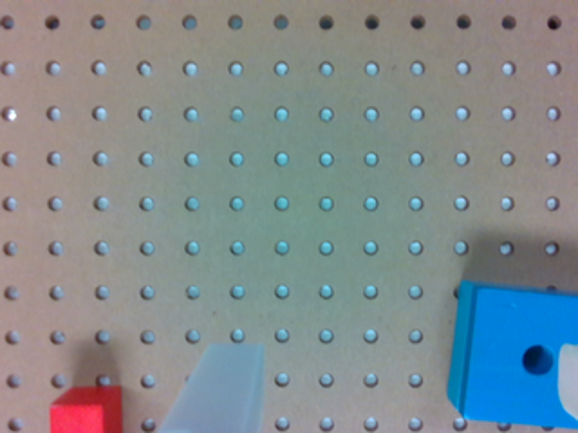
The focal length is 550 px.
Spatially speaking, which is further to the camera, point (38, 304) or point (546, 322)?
point (38, 304)

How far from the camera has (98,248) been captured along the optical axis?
1.036 ft

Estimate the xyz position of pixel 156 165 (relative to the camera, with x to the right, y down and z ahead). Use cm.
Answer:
(-7.6, -2.8, 31.4)

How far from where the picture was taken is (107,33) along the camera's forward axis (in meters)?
0.31

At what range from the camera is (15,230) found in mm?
316

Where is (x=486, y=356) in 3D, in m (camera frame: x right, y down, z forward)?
(0.101, 0.073, 0.287)

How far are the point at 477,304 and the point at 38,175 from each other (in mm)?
249

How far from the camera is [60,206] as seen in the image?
12.43 inches

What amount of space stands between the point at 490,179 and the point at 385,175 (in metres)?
0.06

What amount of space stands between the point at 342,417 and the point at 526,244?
14.4cm

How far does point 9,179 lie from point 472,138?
261 mm

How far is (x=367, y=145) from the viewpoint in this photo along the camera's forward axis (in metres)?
0.31

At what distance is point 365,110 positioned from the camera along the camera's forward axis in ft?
1.03

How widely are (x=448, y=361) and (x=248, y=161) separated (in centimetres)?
16.1

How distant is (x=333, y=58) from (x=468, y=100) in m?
0.08

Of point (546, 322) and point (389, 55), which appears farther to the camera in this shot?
point (389, 55)

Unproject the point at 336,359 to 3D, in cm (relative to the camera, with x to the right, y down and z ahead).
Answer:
(2.7, 8.3, 31.8)

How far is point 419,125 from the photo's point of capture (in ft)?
1.03

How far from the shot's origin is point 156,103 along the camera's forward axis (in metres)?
0.31

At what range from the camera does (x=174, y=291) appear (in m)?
0.32
